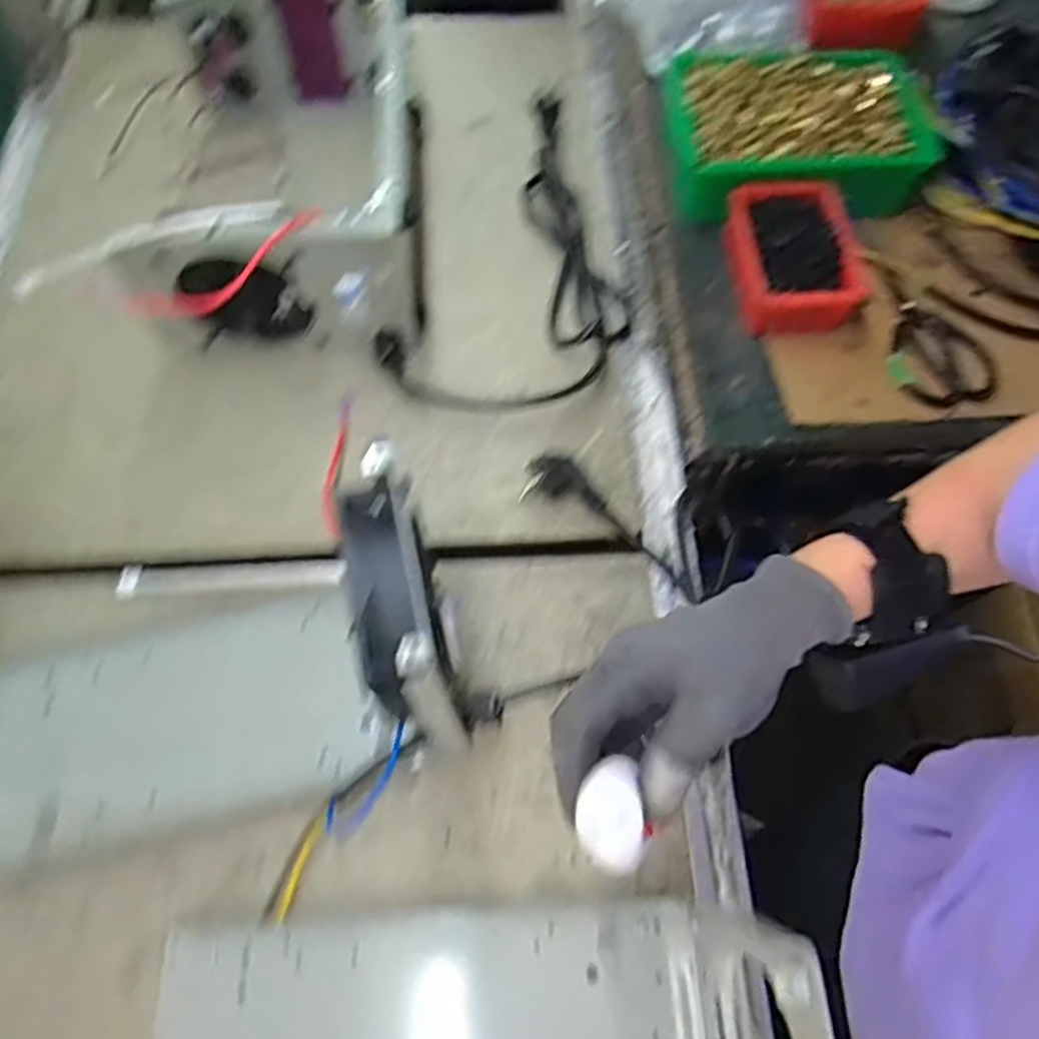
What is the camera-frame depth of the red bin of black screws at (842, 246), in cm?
70.4
